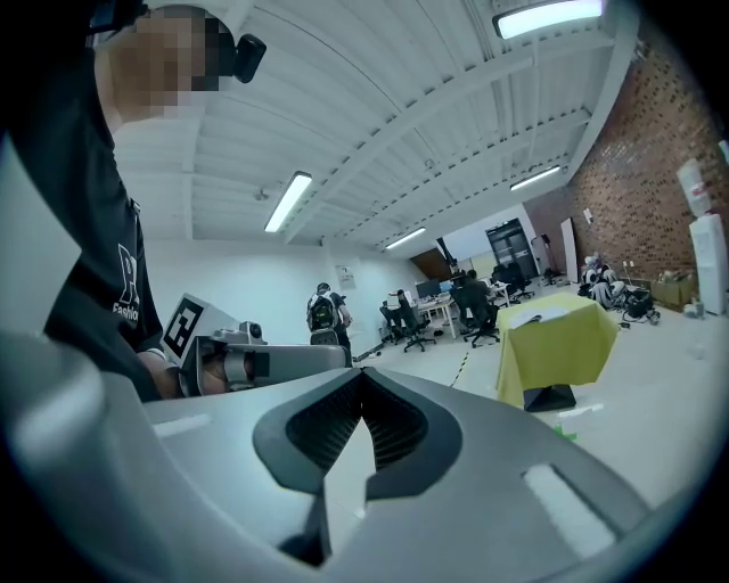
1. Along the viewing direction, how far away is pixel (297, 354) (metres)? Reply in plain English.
Pixel (297, 354) is at a depth of 0.13 m.
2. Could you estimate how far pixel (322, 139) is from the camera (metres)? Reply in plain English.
The camera sees pixel (322, 139) at a depth of 1.55 m.
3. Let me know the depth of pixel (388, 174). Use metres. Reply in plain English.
The distance between the camera and pixel (388, 174) comes out to 2.44 m.
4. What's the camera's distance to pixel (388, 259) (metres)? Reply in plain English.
Pixel (388, 259) has a depth from the camera of 5.64 m.
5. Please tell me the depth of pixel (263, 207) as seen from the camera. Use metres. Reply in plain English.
Pixel (263, 207) sits 2.34 m from the camera.
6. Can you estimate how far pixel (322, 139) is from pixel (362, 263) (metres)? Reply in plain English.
The 3D distance between pixel (362, 263) and pixel (322, 139) comes to 3.26 m.
